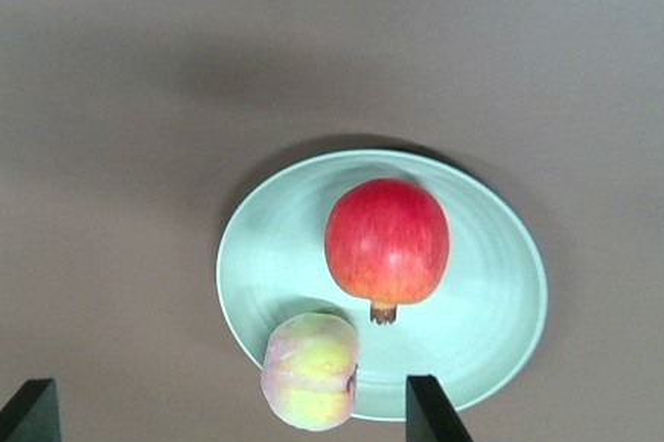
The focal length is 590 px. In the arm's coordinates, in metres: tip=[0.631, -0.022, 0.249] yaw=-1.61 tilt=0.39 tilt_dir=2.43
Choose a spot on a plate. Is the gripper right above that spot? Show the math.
Plate: pixel (472, 333)
Spot straight below the gripper: (345, 113)
Error right in the picture ~ 0.099 m
Error up in the picture ~ -0.155 m
Picture right, in the arm's axes = (cos(yaw), sin(yaw)) = (cos(-1.61), sin(-1.61)) = (-0.039, -0.999)
Picture up, in the arm's axes = (-sin(yaw), cos(yaw)) = (0.999, -0.039)
Move = error right * picture right + error up * picture up = 0.099 * (-0.039, -0.999) + (-0.155) * (0.999, -0.039) = (-0.159, -0.093) m
Goal = tip + move = (0.631, -0.022) + (-0.159, -0.093) = (0.472, -0.115) m
Length of the move = sqrt((-0.159)**2 + (-0.093)**2) = 0.184 m
Lined up (within 0.02 m)? 0.184 >= 0.02, so no
